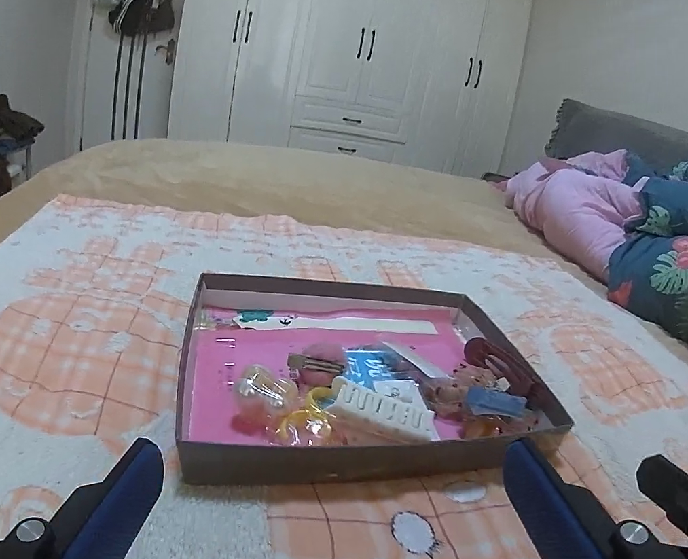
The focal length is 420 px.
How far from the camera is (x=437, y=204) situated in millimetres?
1162

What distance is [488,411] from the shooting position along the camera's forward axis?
0.286 meters

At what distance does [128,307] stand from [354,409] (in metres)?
0.262

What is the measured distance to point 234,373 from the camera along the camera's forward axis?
12.88 inches

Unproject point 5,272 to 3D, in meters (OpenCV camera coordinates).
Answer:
(-0.403, -0.022, 0.380)

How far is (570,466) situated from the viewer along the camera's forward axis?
289 millimetres

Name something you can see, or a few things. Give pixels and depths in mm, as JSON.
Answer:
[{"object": "small blue box", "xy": [494, 403], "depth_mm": 289}, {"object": "shallow brown box", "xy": [365, 471], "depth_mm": 244}, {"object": "dark red clip", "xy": [500, 363], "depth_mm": 385}]

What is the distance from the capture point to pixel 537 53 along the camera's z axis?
247.4 centimetres

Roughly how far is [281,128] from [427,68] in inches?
42.37

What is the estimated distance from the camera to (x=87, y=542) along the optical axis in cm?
5.7

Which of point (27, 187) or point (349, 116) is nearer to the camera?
point (27, 187)

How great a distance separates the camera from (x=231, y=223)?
649 millimetres

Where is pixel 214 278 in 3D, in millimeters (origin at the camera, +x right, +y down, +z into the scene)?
(-129, -2, 404)

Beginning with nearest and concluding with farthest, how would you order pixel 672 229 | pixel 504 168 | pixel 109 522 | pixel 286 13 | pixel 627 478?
1. pixel 109 522
2. pixel 627 478
3. pixel 672 229
4. pixel 286 13
5. pixel 504 168

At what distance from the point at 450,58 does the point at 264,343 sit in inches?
111.94

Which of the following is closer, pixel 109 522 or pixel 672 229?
pixel 109 522

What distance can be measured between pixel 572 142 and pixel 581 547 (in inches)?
92.36

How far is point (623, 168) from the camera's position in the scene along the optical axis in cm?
143.3
